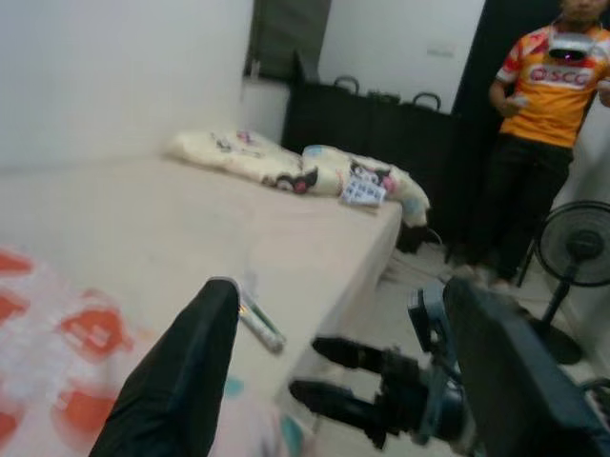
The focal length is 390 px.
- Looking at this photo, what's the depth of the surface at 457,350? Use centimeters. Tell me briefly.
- The z-distance from the camera to the surface at 457,350 is 9.9 cm.
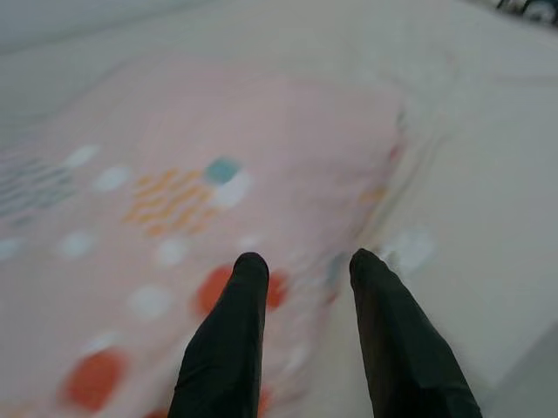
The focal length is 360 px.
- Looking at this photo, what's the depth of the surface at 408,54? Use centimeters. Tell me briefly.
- The z-distance from the camera to the surface at 408,54 is 64.9 cm.
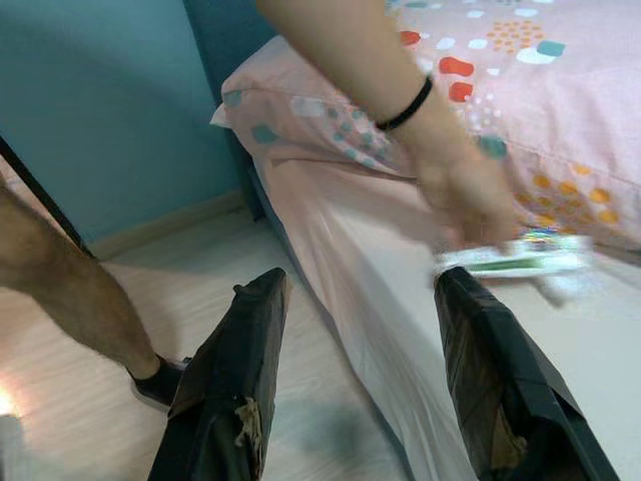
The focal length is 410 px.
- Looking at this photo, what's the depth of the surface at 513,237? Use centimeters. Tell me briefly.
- The z-distance from the camera to the surface at 513,237 is 38.2 cm.
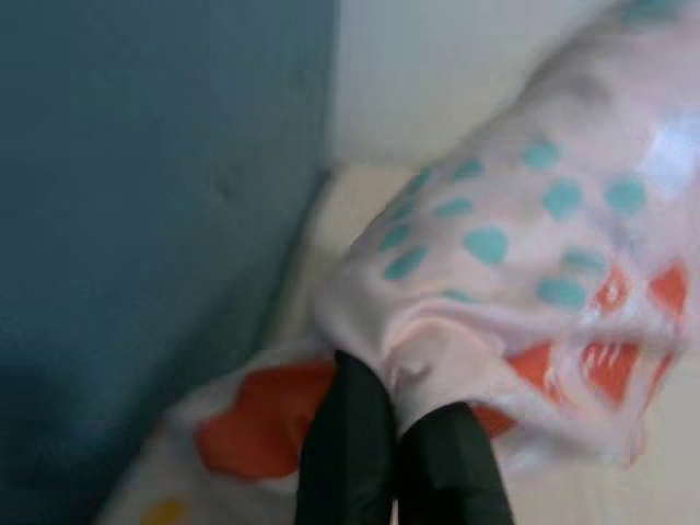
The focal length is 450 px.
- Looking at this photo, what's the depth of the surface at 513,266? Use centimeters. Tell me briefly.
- The z-distance from the camera to the surface at 513,266 is 12.1 cm.
